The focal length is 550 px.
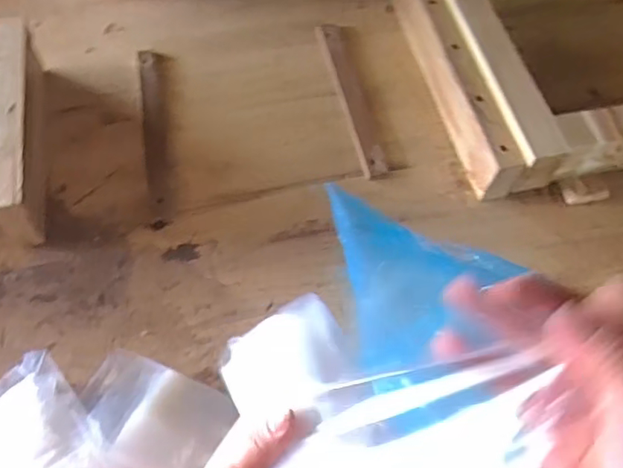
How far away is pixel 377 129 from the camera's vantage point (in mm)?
654

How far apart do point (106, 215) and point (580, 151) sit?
49.6 cm

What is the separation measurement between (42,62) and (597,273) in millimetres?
692

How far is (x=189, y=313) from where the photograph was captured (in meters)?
0.542

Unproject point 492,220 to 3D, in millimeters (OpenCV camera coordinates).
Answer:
(199, -14, 609)

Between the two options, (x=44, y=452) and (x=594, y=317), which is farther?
(x=44, y=452)

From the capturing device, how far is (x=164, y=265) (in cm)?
56.6

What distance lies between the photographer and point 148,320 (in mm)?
538

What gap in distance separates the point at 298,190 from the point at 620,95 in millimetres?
453

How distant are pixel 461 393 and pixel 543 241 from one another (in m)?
0.384

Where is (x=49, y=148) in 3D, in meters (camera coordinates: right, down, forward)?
(-0.298, -0.097, 0.631)

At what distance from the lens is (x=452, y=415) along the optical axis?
26.9cm

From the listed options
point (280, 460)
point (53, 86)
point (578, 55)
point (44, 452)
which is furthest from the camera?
point (578, 55)

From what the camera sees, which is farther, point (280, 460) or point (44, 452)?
point (44, 452)

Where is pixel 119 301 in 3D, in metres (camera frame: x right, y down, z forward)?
(-0.189, 0.066, 0.546)

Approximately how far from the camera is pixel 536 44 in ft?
2.452

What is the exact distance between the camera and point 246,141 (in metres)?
0.641

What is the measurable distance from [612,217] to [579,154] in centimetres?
9.9

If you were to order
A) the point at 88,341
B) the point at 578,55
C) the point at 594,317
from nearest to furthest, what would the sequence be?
1. the point at 594,317
2. the point at 88,341
3. the point at 578,55

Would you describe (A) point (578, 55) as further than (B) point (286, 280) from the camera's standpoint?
Yes

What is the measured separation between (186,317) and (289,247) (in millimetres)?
126

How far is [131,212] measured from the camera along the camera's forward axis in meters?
0.591

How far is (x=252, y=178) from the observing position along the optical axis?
62.2 centimetres
